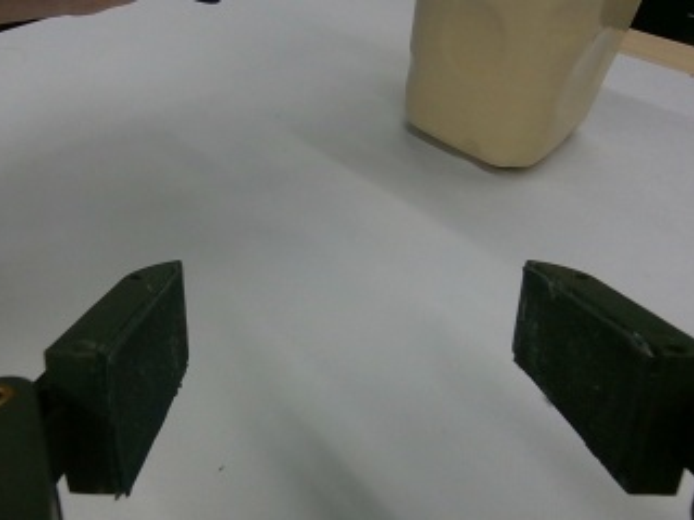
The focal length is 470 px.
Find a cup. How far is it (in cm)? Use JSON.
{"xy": [508, 74], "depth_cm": 20.2}
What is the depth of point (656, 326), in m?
0.070
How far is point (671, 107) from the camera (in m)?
0.281
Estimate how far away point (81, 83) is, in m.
0.323
